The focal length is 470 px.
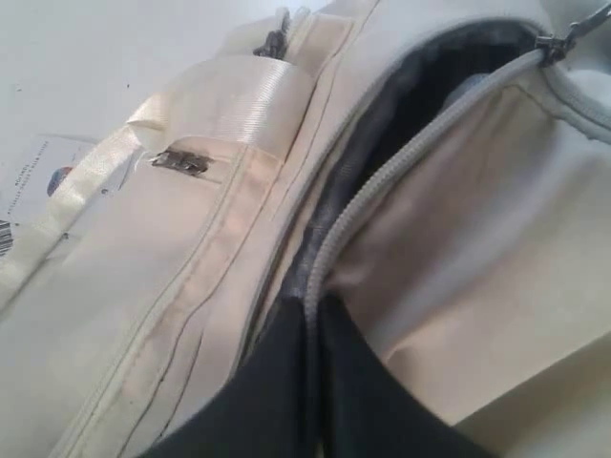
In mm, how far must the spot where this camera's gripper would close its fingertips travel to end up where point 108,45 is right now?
348

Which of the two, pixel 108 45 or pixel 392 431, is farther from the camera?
pixel 108 45

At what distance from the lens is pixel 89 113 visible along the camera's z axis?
358 millimetres

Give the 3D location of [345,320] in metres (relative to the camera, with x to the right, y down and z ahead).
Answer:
(0.009, 0.024, 0.102)

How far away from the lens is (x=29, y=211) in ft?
1.064

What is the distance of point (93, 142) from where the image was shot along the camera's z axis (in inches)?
13.72

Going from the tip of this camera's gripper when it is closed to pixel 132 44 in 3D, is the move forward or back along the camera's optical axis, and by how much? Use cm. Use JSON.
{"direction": "forward", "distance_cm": 26.5}

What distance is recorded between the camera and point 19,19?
382 mm

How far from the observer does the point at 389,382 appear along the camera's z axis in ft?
0.262

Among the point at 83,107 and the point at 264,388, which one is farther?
the point at 83,107

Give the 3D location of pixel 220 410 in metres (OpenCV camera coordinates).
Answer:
(-0.013, 0.030, 0.071)

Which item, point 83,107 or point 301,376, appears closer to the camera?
point 301,376

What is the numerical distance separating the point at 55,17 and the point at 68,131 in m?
0.108

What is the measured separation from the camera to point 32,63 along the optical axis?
368 millimetres

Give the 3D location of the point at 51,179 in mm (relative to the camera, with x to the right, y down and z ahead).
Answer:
(-178, -20, 334)

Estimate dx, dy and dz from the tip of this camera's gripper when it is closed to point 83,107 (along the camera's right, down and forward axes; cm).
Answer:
(-16.9, -10.8, 24.0)

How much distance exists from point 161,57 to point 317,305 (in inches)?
13.04

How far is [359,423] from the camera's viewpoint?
0.067m

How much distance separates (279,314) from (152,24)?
14.17 inches

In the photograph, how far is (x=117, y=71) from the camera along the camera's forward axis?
0.374 metres

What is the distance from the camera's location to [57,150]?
1.123 ft

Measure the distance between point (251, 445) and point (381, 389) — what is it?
2.5 cm

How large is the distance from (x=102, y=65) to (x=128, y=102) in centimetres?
4.2

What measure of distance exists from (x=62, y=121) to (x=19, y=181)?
0.054 metres

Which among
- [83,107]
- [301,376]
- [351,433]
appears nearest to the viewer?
[351,433]

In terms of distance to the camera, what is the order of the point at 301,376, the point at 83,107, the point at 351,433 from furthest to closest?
the point at 83,107 > the point at 301,376 > the point at 351,433
